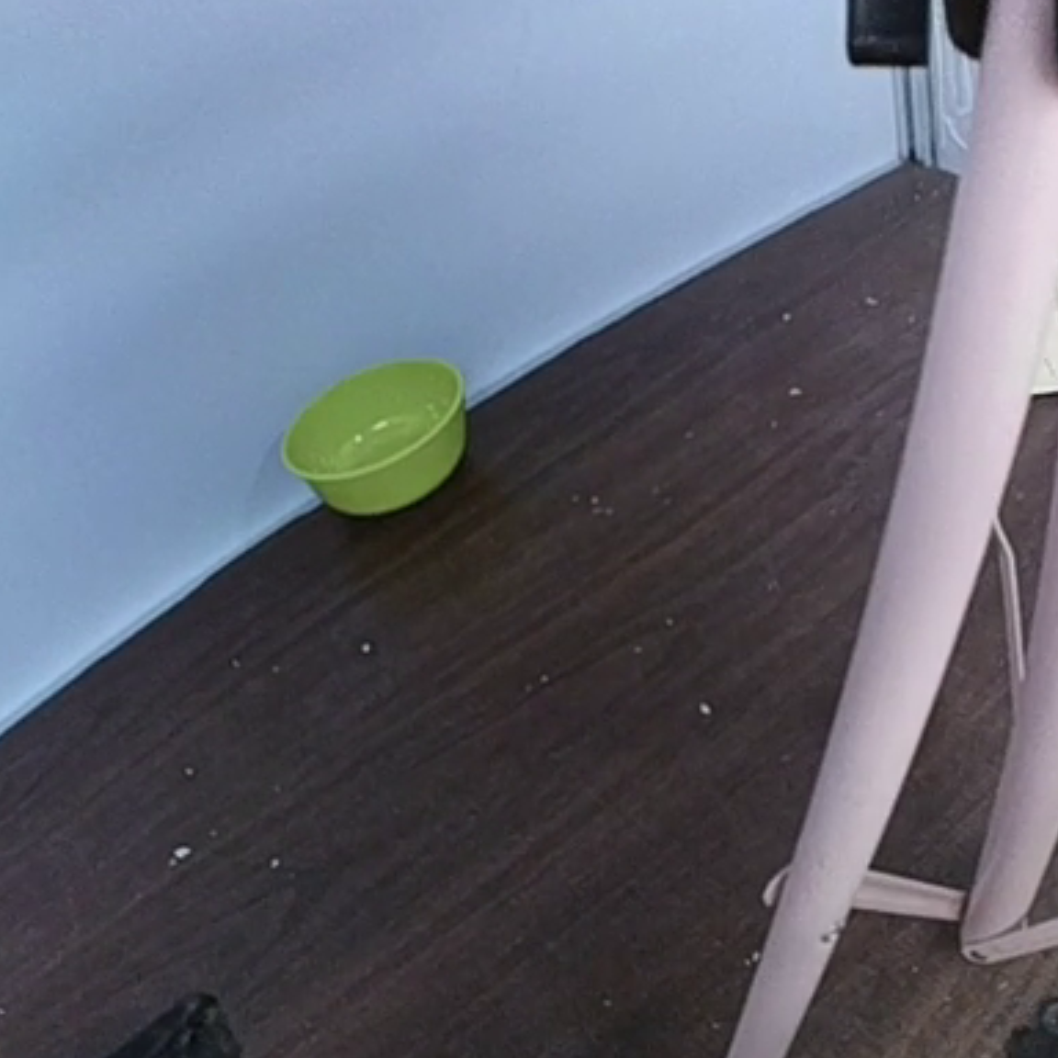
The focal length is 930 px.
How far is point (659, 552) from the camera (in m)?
0.458
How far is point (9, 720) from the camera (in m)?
0.489
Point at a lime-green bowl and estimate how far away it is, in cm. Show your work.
Pixel: (367, 417)
Endpoints: (306, 478), (463, 399)
Span in pixels = √((463 − 306)² + (478 − 399)²) = 176 px
Physical span ≈ 10.5 cm
Distance = focal length × physical span ÷ span in pixels = 930 × 10.5 ÷ 176 = 55.5 cm
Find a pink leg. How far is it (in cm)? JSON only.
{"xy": [1037, 122], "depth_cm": 7.9}
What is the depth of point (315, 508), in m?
0.551
